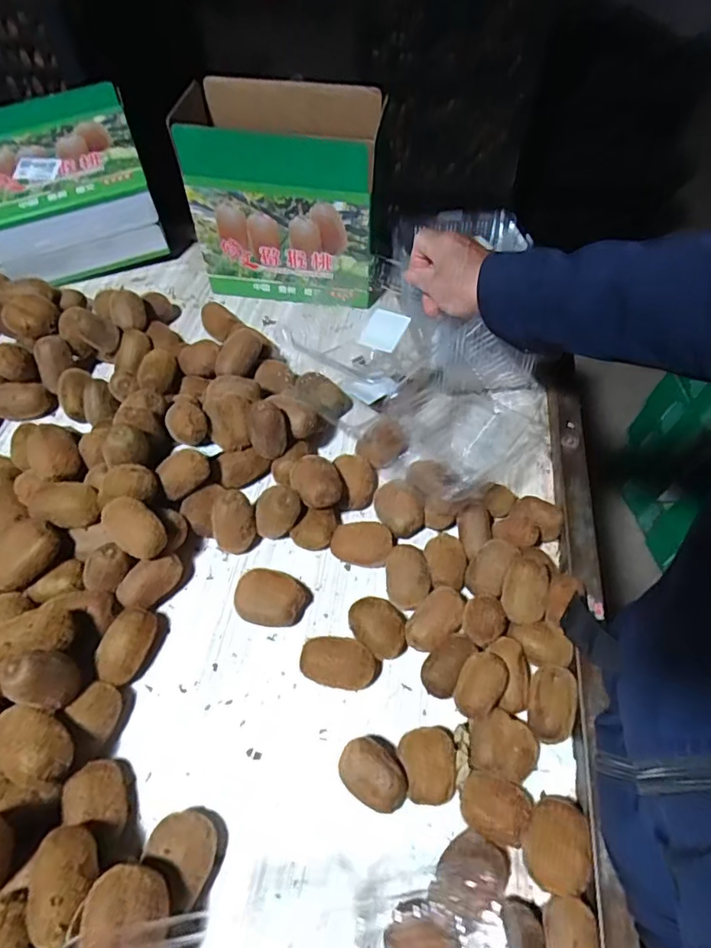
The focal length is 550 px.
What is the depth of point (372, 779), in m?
0.41
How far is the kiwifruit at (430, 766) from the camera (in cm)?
43.9
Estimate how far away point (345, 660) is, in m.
0.47
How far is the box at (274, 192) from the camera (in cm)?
73.3
